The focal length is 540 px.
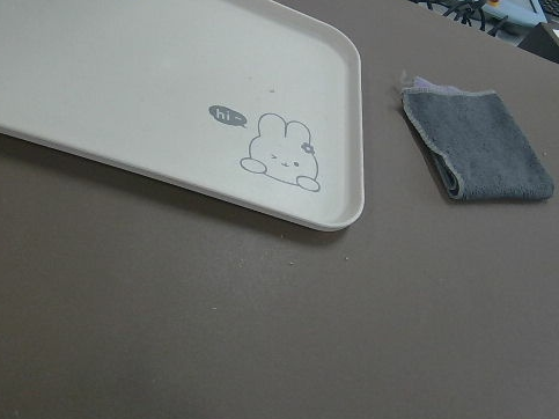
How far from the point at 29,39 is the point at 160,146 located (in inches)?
4.43

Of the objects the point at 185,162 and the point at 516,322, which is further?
the point at 516,322

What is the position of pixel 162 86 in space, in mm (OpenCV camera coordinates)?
(-81, -86, 373)

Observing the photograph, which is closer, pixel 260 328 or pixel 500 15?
pixel 260 328

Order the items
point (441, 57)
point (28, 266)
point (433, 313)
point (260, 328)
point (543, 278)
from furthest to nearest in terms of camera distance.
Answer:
point (441, 57), point (543, 278), point (433, 313), point (260, 328), point (28, 266)

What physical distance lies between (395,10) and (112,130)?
36.0 cm

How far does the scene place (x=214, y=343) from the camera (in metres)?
0.289

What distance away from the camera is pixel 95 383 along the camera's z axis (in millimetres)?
255

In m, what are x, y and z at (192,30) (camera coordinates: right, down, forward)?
(-0.068, -0.140, 0.417)

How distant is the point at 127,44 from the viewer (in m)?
0.383

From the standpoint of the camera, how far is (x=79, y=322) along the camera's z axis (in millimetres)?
267

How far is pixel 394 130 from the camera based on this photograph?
45.1 centimetres

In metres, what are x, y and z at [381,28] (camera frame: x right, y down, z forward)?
(0.102, -0.181, 0.534)

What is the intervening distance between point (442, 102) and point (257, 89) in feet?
0.593

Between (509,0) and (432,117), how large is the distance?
22.14 inches

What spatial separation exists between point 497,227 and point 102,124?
31.0cm

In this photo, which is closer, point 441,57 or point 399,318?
point 399,318

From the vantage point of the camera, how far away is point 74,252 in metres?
0.285

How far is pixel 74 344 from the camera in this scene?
10.26 inches

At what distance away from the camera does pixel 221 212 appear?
0.336 meters

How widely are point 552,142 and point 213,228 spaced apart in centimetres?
39.1

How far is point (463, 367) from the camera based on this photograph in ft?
1.130

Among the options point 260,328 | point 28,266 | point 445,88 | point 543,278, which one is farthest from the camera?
point 445,88
